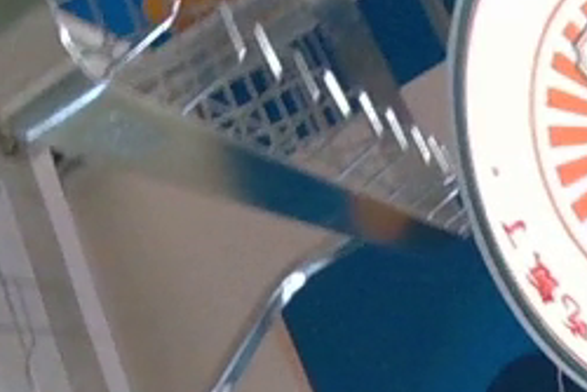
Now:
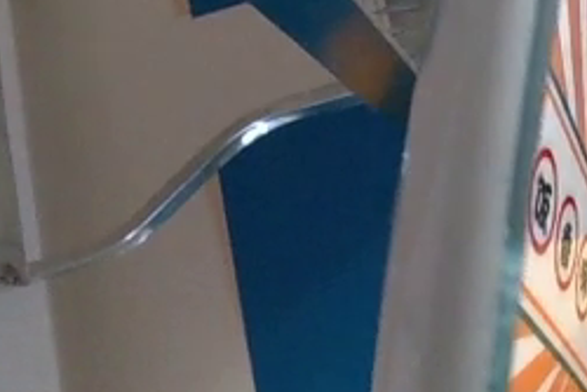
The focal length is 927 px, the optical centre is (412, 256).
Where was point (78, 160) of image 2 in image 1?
[162, 339]
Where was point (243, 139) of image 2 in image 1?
[285, 291]
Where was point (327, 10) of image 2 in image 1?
[292, 188]
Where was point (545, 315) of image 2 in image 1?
moved
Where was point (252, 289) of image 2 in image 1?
out of view
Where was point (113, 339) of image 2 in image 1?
out of view
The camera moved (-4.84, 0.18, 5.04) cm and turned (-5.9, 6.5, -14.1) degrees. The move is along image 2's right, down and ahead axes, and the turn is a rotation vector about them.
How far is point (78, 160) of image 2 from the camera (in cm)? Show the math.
In image 1: (162, 339)
Lens distortion: small
With the camera's turn undone = (162, 339) rotated by (5.9, -6.5, 14.1) degrees = (45, 167)
Disparity in x = 45 - 78 = -33 px
Pixels from centre = 45 - 412 = -367 px
Depth = (focal length * move right - pixels from centre * move ahead) / disparity = (927 * (-4.84) - (-367) * 5.04) / (-33) = (-4486.68 - (-1849.68)) / (-33) = -2637 / (-33) = 79.9 cm
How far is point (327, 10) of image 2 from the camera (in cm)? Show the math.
In image 1: (292, 188)
Lens distortion: small
With the camera's turn undone = (292, 188) rotated by (5.9, -6.5, 14.1) degrees = (214, 48)
Disparity in x = 214 - 327 = -113 px
Pixels from centre = 214 - 412 = -198 px
Depth = (focal length * move right - pixels from centre * move ahead) / disparity = (927 * (-4.84) - (-198) * 5.04) / (-113) = (-4486.68 - (-997.92)) / (-113) = -3488.76 / (-113) = 30.9 cm
